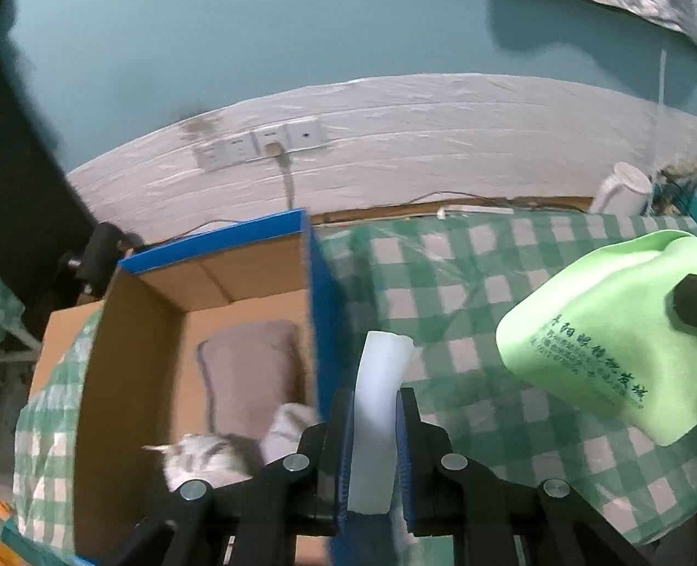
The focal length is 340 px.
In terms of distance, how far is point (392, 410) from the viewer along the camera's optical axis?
11.3 centimetres

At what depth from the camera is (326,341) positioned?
254 millimetres

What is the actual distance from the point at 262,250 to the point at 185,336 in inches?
6.18

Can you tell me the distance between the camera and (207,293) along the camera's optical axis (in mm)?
366

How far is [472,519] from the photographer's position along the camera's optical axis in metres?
0.055

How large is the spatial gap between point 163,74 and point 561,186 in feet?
3.628

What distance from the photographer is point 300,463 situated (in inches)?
3.06

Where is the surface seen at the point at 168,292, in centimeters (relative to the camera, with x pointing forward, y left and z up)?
(35.8, 21.3, -0.8)

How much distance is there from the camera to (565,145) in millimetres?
718

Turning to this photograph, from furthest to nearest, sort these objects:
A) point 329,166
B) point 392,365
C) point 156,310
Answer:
point 329,166 > point 156,310 > point 392,365

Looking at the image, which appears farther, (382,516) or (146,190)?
(146,190)

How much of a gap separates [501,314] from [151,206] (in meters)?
1.012

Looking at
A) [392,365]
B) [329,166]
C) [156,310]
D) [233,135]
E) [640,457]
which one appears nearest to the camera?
[392,365]

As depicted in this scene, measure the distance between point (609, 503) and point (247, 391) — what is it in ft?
1.143

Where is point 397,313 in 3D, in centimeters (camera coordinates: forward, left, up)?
(33.0, -4.9, -3.0)

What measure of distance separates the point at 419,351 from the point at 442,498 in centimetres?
24.4

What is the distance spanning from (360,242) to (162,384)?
0.281 meters

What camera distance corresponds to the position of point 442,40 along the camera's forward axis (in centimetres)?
55.4

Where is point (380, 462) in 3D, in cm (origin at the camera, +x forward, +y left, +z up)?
(11.1, -1.1, -6.6)

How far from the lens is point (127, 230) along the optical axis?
97.6 cm

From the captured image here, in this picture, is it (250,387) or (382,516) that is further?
(250,387)

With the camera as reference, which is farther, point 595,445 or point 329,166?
point 329,166

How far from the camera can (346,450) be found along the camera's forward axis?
3.39 inches
